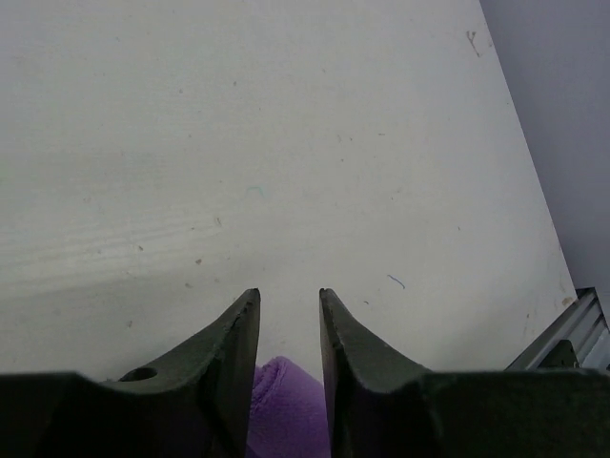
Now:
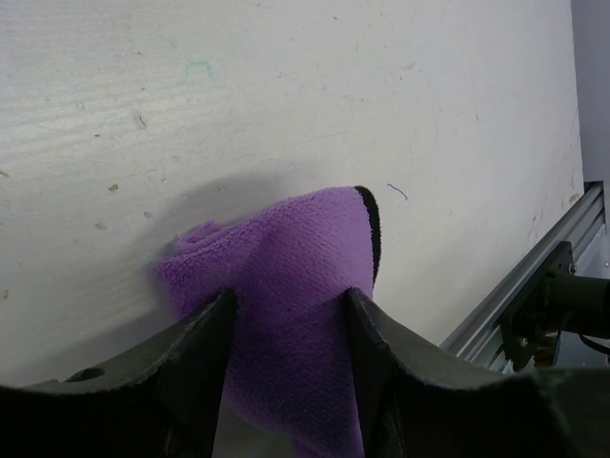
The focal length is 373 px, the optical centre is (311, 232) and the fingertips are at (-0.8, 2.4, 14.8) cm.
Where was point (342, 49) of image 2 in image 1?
[348, 179]
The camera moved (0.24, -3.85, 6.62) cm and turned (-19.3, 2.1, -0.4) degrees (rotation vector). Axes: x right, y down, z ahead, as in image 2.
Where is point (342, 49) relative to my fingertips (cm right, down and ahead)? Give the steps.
Match in image 1: (348, 179)
Lens distortion: small, but the parallax is too slight for a reliable depth
Depth ≈ 22.0 cm
Right of the camera = (x - centre x) * depth / focal length = (342 - 311) * 22.0 / 373 = 1.8 cm
Down from the camera = (y - centre y) * depth / focal length = (49 - 232) * 22.0 / 373 = -10.8 cm
From the fingertips = (right, down, depth) - fingertips = (1.8, -10.8, 22.0) - (-0.8, 2.4, 14.8) = (2.6, -13.2, 7.2) cm
If I closed now, would that point be between the fingertips? no
